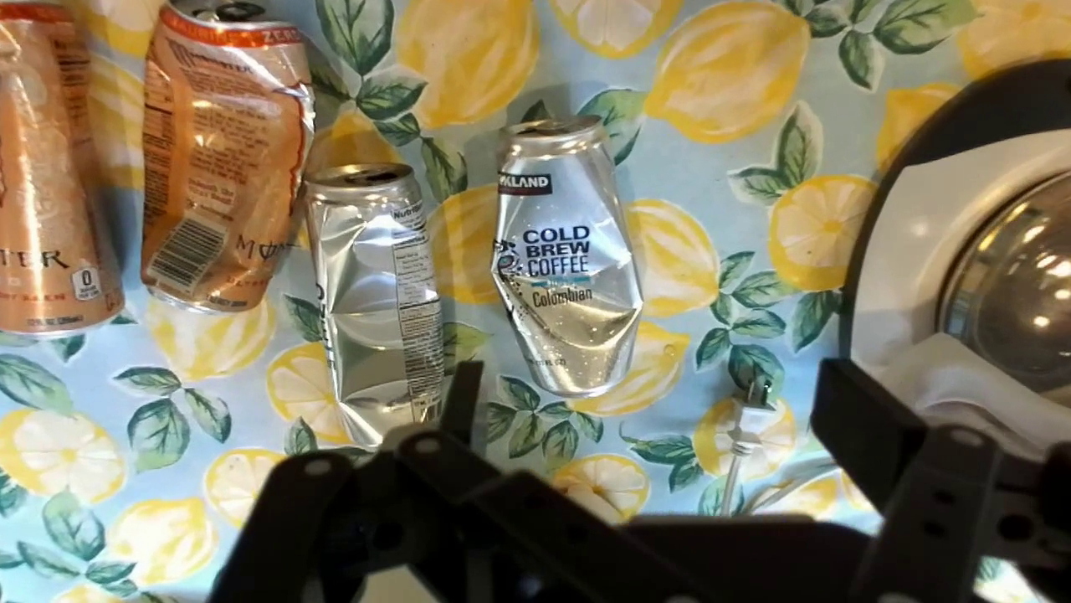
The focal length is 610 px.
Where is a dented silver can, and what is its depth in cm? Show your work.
Location: (569, 260)
Edge pixels: (492, 274), (629, 243)
Apparent size = √((629 − 492)² + (274 − 243)²) = 140 px
Actual size ≈ 7.5 cm
Depth = focal length × actual size ÷ apparent size = 610 × 7.5 ÷ 140 = 32.7 cm
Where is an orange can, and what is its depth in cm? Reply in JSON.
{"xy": [227, 159], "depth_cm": 30.8}
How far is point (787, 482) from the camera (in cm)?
45.7
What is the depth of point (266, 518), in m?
0.094
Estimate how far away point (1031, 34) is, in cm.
33.7
